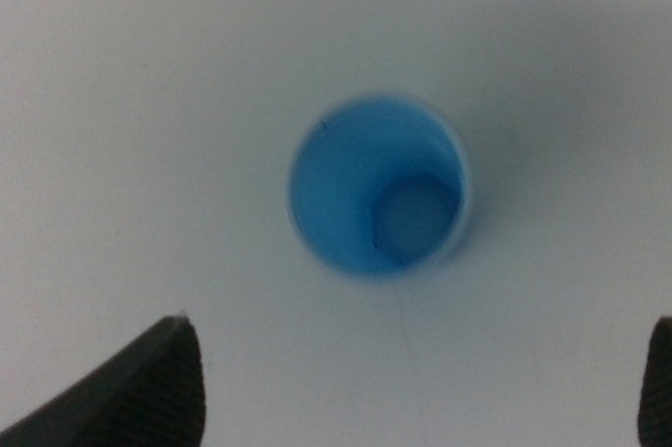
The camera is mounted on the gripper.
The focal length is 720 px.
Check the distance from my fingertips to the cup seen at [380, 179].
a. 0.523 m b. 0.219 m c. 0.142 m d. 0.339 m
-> b.
